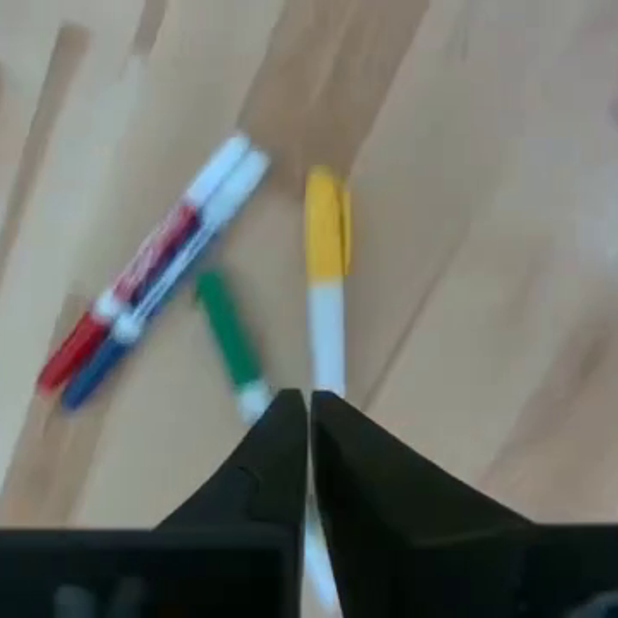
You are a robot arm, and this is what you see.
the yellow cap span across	0.6 inches
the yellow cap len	1.5 inches
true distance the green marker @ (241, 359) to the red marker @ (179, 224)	2.2 inches
